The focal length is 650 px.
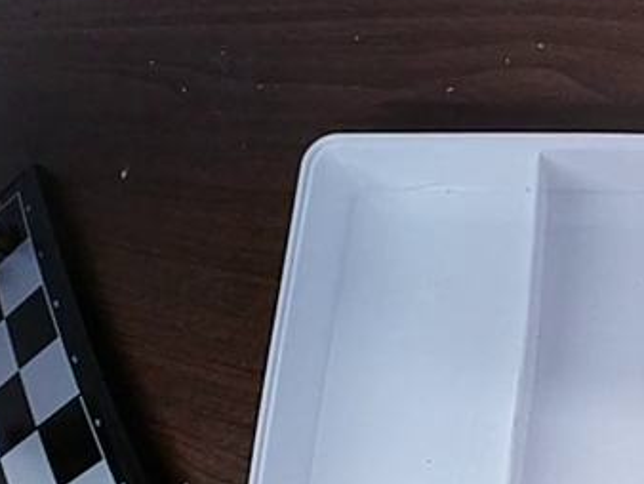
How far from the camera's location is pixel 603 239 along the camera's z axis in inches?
8.56

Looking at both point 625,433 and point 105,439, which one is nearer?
point 625,433

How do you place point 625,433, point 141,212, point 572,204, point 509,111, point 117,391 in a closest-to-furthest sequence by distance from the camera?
point 625,433, point 572,204, point 509,111, point 117,391, point 141,212

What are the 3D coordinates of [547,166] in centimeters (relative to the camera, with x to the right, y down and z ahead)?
(7.8, -2.6, 21.4)

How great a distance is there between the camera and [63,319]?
292 mm

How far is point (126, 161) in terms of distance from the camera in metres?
0.329

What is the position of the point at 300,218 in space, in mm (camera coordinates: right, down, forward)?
(-8, -8, 228)

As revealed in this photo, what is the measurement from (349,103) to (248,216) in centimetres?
6.7

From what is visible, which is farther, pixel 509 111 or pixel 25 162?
pixel 25 162

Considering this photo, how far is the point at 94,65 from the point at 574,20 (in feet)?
0.898

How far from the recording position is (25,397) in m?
0.288

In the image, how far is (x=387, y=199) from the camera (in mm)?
255

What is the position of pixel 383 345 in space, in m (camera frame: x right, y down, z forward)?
(0.023, 0.039, 0.240)

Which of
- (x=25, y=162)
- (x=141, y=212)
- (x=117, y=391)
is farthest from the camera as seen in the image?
(x=25, y=162)

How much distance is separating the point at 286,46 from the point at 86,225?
13.9 cm

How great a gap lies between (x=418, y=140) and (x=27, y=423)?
0.223 metres

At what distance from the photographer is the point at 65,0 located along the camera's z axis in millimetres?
409

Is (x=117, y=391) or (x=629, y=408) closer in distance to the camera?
(x=629, y=408)

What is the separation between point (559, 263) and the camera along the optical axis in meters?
0.221

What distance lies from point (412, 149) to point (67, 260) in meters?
0.199

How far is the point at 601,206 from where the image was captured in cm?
22.1

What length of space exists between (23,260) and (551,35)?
11.01 inches

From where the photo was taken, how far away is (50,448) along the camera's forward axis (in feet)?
0.891
